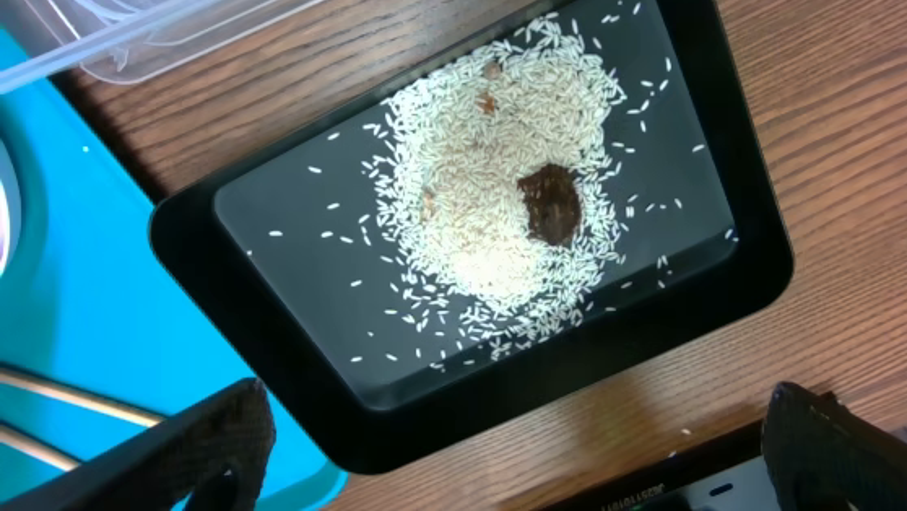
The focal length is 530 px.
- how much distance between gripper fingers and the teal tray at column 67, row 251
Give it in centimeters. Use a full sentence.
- The teal tray at column 67, row 251 is located 29.9 cm from the end effector's fingertips.
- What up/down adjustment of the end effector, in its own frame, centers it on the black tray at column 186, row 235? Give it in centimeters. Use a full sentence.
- The up/down move of the end effector in its own frame that lines it up with the black tray at column 186, row 235 is 4.4 cm down.
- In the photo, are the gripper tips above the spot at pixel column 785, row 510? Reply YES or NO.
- YES.
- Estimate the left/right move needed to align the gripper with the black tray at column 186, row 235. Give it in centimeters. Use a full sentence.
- Measured left/right from the fingertips, the black tray at column 186, row 235 sits 16.2 cm left.
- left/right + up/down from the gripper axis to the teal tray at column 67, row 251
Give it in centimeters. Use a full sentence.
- To line the gripper up with the teal tray at column 67, row 251 in its own frame, it should move 23.8 cm left and 6.1 cm down.
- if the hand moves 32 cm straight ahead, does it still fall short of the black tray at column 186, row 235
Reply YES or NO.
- NO.
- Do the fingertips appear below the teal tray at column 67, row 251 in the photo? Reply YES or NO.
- YES.
